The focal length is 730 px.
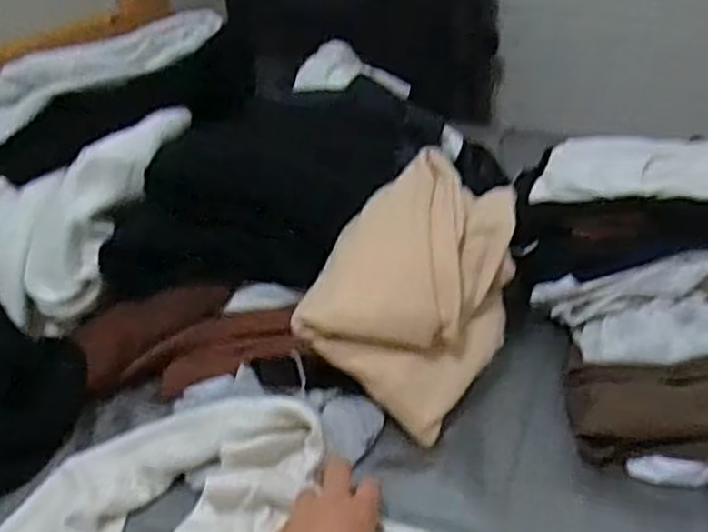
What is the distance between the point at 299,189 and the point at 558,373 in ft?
1.017

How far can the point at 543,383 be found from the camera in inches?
26.23

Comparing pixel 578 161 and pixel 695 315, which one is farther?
pixel 578 161

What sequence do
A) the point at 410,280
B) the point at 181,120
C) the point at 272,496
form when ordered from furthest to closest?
the point at 181,120
the point at 410,280
the point at 272,496

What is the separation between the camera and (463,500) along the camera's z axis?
0.575 metres

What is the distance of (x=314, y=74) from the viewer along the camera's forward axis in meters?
1.191

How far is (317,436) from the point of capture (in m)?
0.564

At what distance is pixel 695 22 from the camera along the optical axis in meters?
1.408

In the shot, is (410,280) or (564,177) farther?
(564,177)

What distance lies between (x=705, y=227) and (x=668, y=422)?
0.209 metres

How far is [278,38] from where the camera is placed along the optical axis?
1378 millimetres

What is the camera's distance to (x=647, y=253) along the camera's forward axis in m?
0.695

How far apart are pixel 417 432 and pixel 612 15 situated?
1.217 metres

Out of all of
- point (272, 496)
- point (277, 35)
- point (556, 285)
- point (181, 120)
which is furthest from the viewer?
point (277, 35)

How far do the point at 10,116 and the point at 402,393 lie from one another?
541mm

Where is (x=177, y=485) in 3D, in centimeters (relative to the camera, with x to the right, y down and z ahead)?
(-14.3, 17.8, 59.6)

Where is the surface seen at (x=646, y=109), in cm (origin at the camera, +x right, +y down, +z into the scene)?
(61.3, -32.7, 150.8)

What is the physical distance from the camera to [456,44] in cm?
132.3

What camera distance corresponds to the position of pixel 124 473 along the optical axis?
1.913ft

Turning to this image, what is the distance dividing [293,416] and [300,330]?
8.0 cm

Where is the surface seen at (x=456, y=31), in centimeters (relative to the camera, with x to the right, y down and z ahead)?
(18.8, -42.9, 131.6)

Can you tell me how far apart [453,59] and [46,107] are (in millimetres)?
766

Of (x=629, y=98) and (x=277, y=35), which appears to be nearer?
(x=277, y=35)
